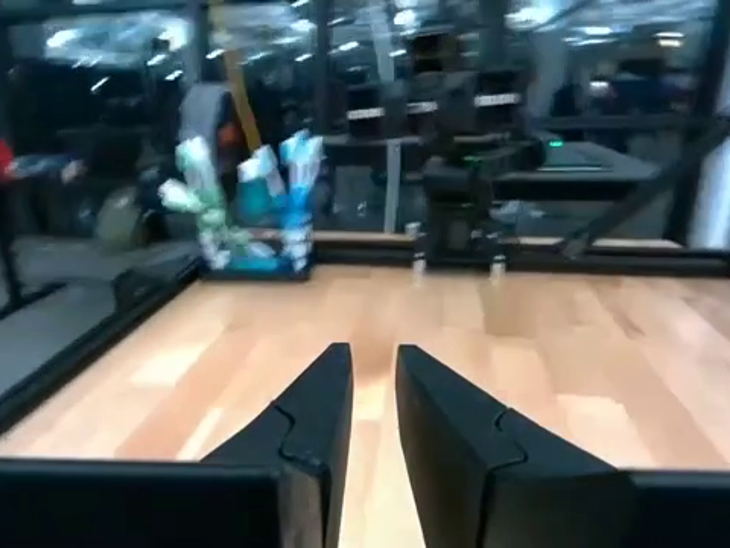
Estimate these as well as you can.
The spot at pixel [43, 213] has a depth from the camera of 3.746 m.
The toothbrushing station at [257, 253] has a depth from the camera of 0.674 m.
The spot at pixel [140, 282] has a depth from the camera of 0.607 m.
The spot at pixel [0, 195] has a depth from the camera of 2.401 m.
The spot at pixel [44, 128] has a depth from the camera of 3.668 m.
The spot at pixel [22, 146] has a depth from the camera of 3.683 m.
